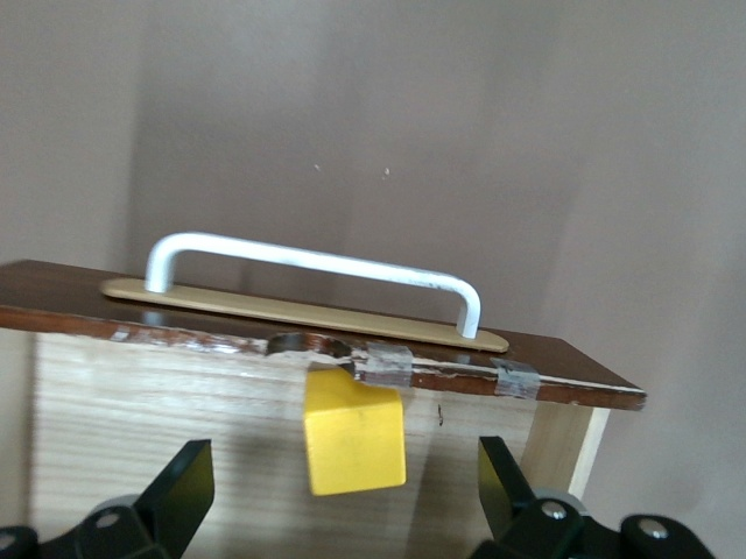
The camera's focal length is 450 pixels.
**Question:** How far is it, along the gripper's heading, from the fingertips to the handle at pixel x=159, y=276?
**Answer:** 56 millimetres

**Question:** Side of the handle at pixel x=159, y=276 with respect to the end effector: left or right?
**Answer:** left

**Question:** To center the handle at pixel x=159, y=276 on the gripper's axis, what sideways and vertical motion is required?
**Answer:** 91 millimetres to the left, 56 millimetres up

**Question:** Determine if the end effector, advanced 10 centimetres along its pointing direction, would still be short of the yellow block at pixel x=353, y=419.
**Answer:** no

